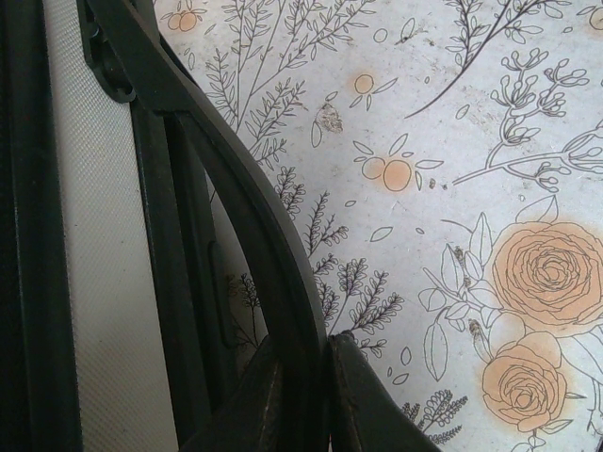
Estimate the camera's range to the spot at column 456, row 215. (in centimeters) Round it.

14 cm

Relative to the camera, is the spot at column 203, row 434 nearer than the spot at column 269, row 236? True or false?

true

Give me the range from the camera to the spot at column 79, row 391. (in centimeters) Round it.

8 cm

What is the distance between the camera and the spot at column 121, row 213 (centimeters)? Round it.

10 cm

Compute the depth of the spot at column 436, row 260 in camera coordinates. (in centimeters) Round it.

14 cm

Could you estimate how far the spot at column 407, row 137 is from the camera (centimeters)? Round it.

15 cm

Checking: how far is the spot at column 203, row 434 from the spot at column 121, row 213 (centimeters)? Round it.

7 cm

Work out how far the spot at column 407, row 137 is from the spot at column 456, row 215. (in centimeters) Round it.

4 cm

